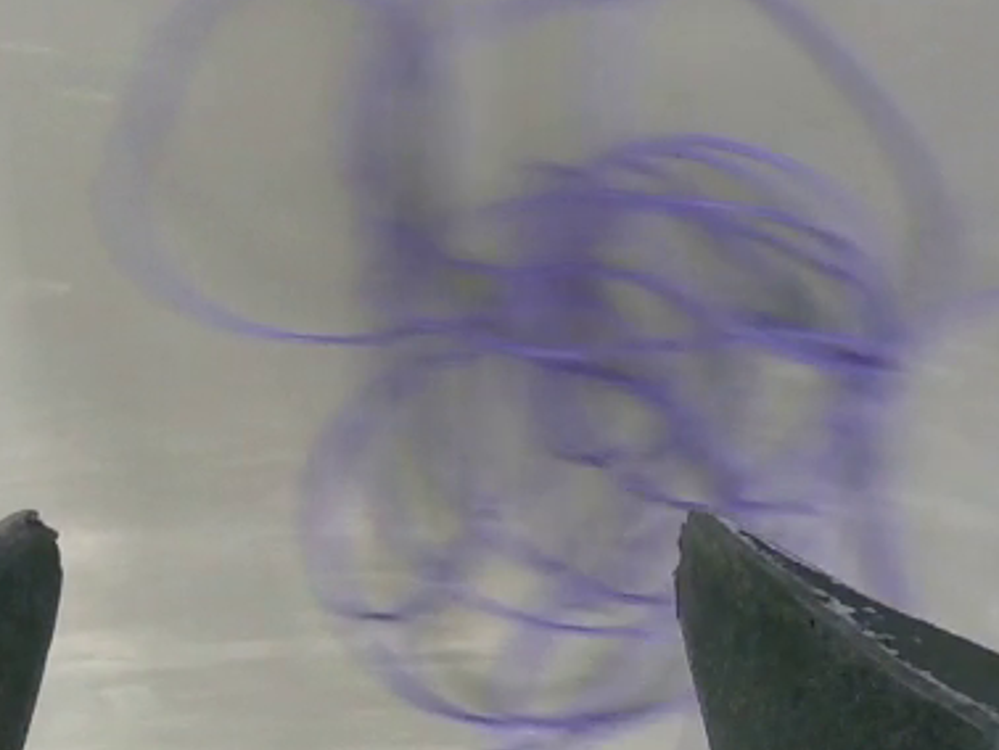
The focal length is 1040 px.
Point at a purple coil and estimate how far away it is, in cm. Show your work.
Pixel: (564, 397)
Edges: (312, 579), (949, 198)
Size in pixels = √((949 − 312)² + (579 − 198)²) = 742 px
Physical size ≈ 18.6 cm
Distance = focal length × physical size / size in pixels = 1040 × 18.6 / 742 = 26.1 cm
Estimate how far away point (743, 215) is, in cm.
25.3
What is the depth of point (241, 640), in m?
0.29
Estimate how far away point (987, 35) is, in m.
0.24
